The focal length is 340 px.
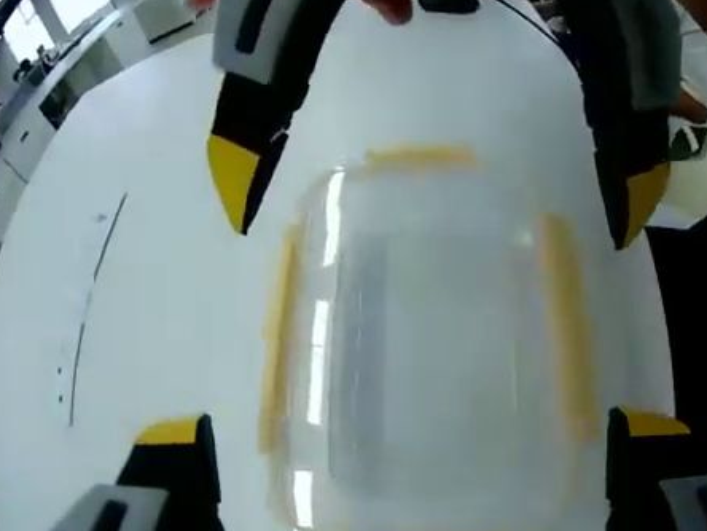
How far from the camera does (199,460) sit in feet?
0.251

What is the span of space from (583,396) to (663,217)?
435mm

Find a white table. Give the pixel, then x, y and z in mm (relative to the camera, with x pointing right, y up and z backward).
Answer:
[129, 295], at (-232, -31, -288)

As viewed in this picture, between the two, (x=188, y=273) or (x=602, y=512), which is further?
(x=188, y=273)

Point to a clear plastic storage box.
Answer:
[424, 359]

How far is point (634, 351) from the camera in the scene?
17.3 cm

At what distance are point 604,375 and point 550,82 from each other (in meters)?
0.322

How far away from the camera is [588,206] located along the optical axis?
0.745 feet

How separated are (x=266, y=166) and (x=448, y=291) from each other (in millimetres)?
158

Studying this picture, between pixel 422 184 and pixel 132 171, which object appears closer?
pixel 422 184

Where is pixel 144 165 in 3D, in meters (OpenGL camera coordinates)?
(-0.288, 0.130, -0.375)

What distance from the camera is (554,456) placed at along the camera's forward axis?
0.162 metres

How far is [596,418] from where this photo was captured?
0.164 meters

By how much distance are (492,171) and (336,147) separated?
0.144 metres

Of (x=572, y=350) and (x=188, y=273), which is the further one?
(x=188, y=273)

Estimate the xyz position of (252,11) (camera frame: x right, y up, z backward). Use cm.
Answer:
(-3.0, 6.5, -6.7)

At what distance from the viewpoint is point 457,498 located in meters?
0.167

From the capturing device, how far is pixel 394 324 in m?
0.224

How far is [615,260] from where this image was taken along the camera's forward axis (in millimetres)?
204
